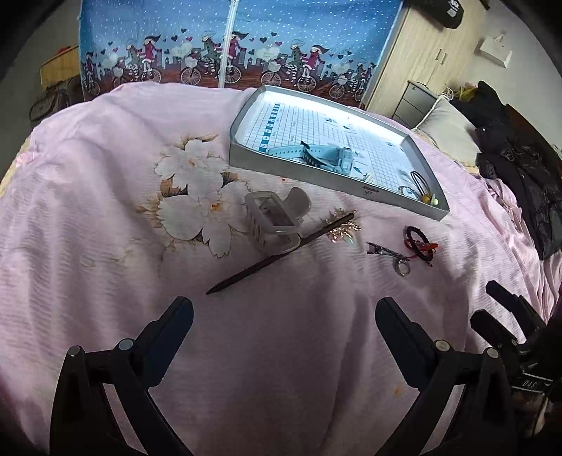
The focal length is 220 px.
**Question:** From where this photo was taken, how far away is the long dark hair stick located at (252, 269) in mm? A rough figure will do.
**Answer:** Roughly 176 mm.

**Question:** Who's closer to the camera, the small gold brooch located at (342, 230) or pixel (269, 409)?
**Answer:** Should be pixel (269, 409).

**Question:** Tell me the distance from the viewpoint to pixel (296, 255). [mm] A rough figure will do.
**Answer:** Around 196 mm.

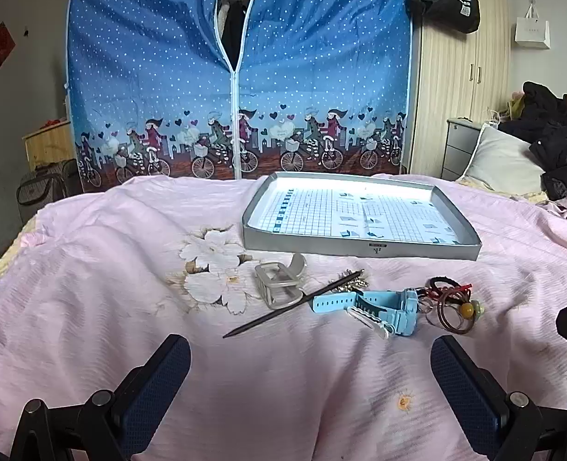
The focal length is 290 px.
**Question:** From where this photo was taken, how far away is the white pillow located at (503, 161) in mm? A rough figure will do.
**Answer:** Roughly 761 mm.

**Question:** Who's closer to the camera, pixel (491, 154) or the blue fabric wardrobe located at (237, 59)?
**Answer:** Should be pixel (491, 154).

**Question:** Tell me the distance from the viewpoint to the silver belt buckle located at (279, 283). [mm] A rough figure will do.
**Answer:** Around 310 mm.

